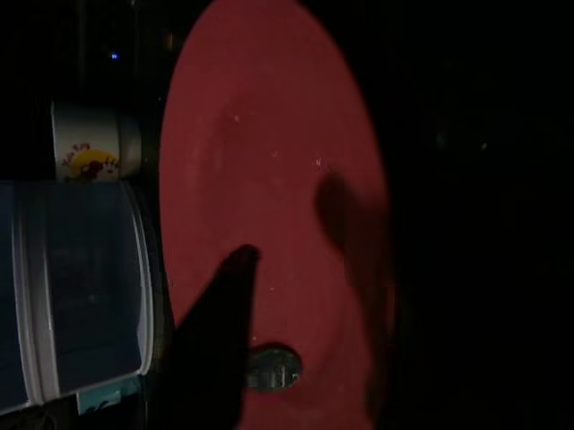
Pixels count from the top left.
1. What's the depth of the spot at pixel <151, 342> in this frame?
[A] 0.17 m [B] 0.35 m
B
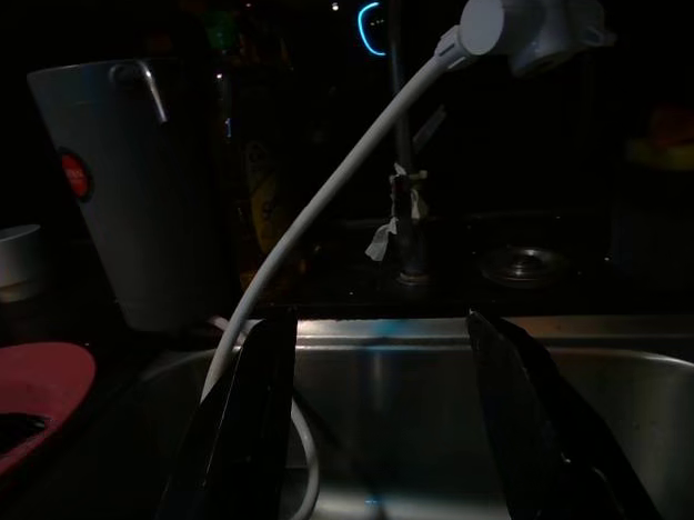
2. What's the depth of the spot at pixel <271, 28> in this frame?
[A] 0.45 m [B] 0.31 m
A
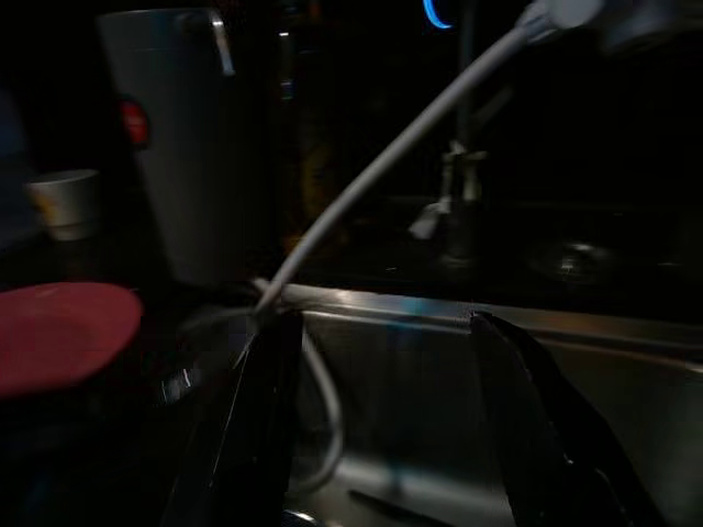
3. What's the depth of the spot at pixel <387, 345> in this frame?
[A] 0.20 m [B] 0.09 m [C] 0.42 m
C
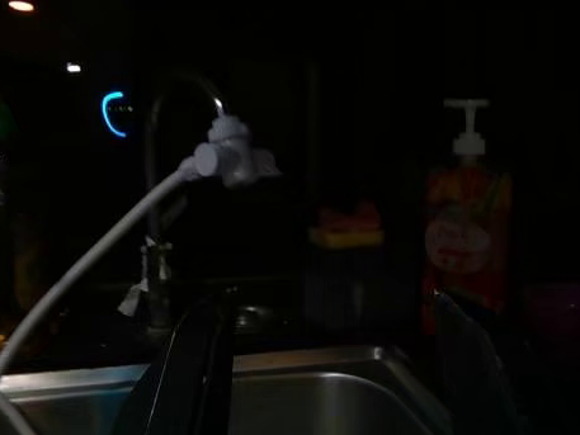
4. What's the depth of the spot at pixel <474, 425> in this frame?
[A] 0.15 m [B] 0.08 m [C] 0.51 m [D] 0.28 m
B
